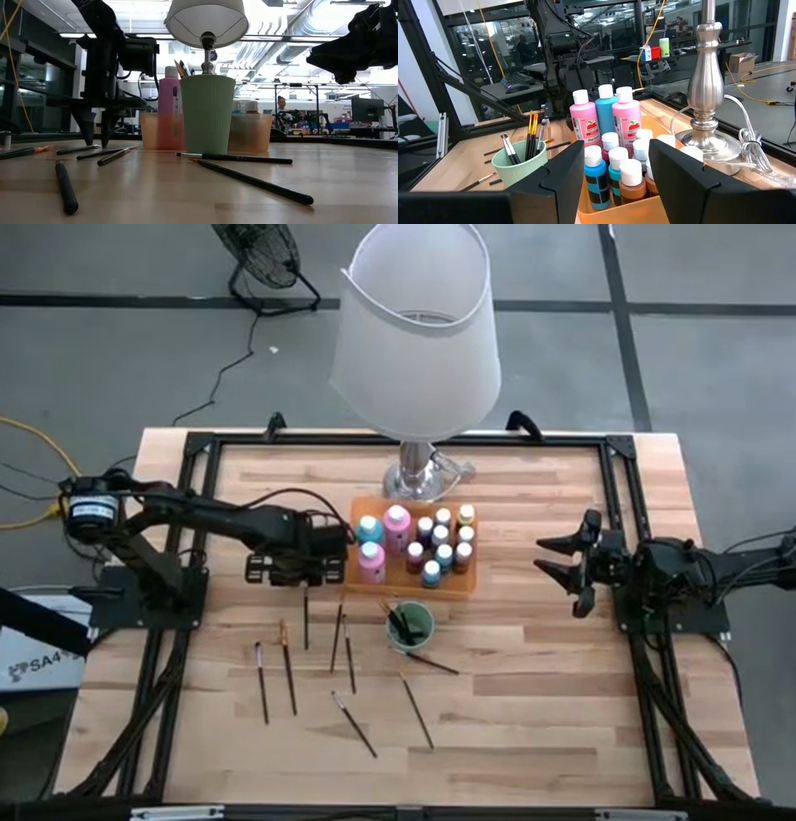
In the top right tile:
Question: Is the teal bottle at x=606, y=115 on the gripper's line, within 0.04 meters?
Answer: No.

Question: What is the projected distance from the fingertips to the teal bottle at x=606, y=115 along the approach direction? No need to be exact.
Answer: About 0.26 meters along the axis.

